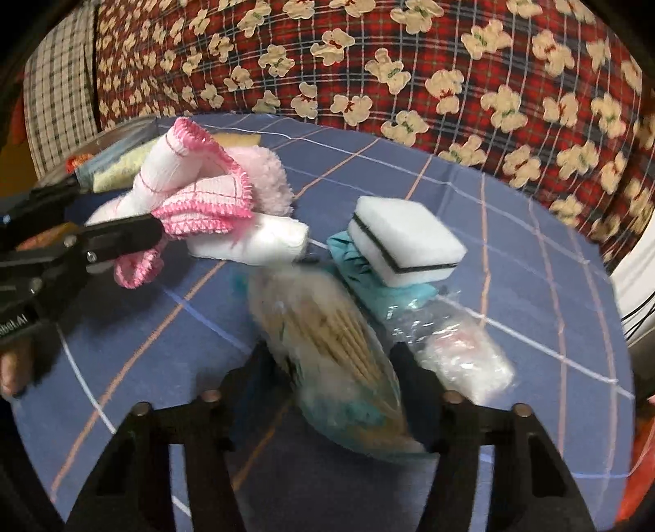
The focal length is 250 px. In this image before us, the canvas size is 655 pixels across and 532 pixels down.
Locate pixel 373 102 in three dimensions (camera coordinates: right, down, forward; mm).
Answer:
(70, -294, 333)

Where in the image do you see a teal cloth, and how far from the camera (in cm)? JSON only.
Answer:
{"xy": [380, 291], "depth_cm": 14.9}

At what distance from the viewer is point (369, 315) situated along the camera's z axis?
0.148m

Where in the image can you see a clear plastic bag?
(461, 351)

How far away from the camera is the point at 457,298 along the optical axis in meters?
0.162

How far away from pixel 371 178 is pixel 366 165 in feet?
0.112

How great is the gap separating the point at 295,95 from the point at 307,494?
52.7 cm

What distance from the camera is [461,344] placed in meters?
0.118

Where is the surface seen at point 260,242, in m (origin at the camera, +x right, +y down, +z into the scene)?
(-0.042, -0.023, 0.145)

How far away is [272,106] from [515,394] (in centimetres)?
56.1

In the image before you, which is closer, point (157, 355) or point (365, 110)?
point (157, 355)

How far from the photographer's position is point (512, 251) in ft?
0.677

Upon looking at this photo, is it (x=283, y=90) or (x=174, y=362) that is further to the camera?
(x=283, y=90)

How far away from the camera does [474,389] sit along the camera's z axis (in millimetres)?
103

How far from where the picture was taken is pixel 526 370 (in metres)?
0.126

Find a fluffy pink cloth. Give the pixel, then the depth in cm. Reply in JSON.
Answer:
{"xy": [265, 172], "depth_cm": 13.8}

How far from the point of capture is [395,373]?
9.2 centimetres

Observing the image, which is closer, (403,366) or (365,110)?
(403,366)

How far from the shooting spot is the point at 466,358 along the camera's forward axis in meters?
0.113

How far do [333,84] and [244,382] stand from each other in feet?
1.464
